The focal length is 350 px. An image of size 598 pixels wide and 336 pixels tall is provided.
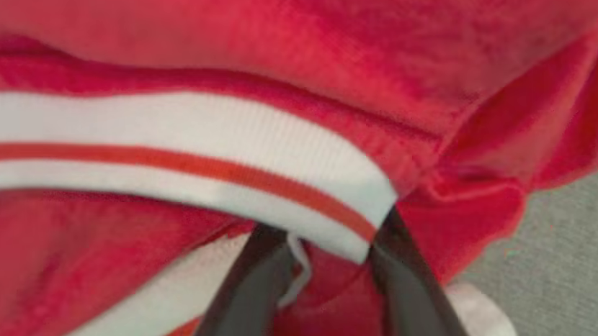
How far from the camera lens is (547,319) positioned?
0.092 m

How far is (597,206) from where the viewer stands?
0.097 meters

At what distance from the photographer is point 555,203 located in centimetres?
9.7

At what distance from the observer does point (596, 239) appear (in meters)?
0.095

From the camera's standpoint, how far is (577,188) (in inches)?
3.84

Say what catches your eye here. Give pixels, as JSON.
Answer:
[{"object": "white band", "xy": [147, 134]}]

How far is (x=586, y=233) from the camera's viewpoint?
96 mm

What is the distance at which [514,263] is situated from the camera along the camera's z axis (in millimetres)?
95

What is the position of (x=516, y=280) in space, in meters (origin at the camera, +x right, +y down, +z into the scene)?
(0.061, 0.032, 0.094)

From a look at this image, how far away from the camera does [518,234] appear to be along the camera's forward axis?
0.315ft
